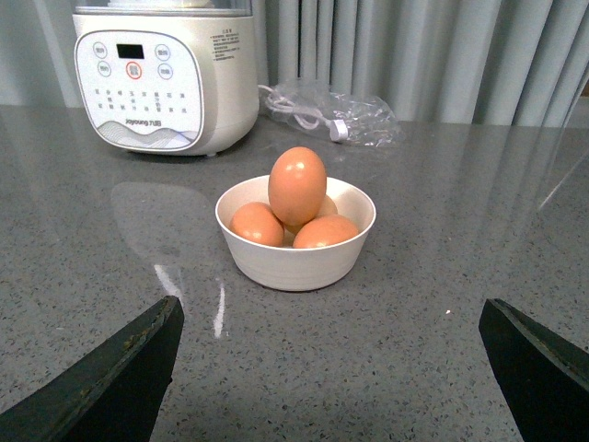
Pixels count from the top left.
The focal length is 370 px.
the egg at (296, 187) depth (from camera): 0.253 m
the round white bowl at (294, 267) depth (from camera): 0.238 m
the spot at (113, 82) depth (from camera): 0.410 m
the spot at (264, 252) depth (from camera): 0.233 m
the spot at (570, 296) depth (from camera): 0.265 m
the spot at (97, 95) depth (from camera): 0.421 m
